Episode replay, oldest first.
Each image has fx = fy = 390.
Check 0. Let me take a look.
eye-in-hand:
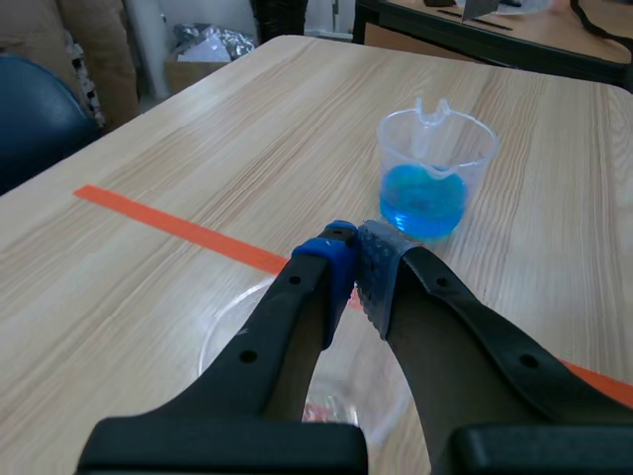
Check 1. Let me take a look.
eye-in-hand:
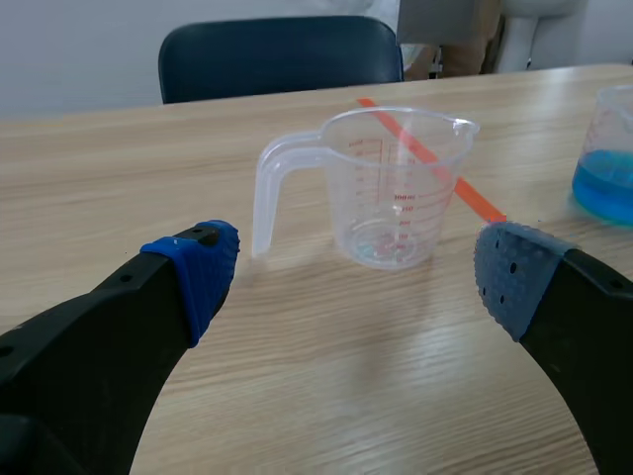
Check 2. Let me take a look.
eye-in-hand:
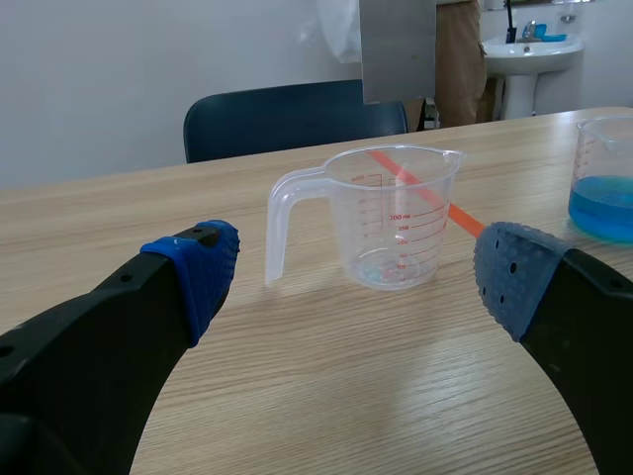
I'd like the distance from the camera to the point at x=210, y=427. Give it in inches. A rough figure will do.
The depth is 8 inches.
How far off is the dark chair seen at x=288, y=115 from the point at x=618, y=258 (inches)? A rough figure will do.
Looks like 23 inches.
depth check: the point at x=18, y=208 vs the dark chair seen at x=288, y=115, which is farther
The farther one is the dark chair seen at x=288, y=115.
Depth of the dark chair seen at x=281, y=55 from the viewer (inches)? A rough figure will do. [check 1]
Looks like 26 inches.
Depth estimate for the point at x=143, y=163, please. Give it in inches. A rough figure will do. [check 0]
Its depth is about 17 inches.
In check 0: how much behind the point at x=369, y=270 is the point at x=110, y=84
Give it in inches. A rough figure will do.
55 inches.
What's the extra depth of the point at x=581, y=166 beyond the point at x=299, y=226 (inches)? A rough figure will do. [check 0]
3 inches.
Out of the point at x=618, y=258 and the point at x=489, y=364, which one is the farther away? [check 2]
the point at x=618, y=258
